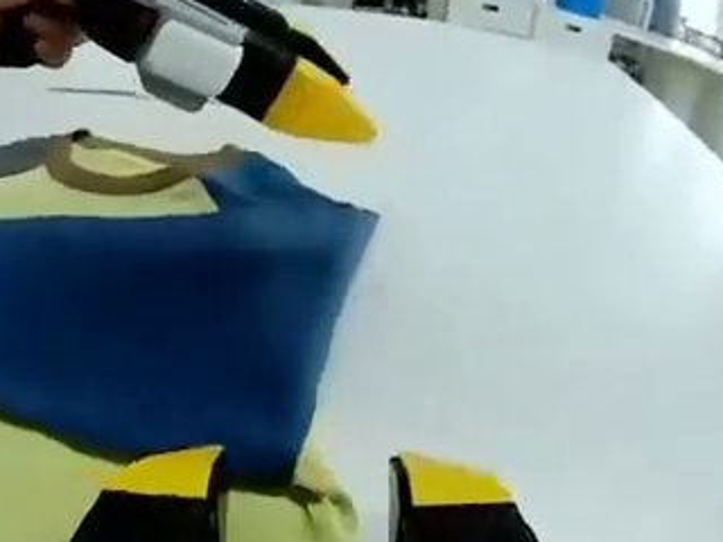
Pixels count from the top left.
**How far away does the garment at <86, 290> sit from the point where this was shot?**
Estimated at 7.0 in.

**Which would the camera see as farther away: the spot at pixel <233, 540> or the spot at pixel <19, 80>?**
The spot at pixel <19, 80>, I'd say.

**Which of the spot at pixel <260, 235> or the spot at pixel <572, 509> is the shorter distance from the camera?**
The spot at pixel <572, 509> is closer to the camera.

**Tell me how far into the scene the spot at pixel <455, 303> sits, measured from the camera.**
8.3 in.

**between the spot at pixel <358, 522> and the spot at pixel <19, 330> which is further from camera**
That's the spot at pixel <19, 330>.

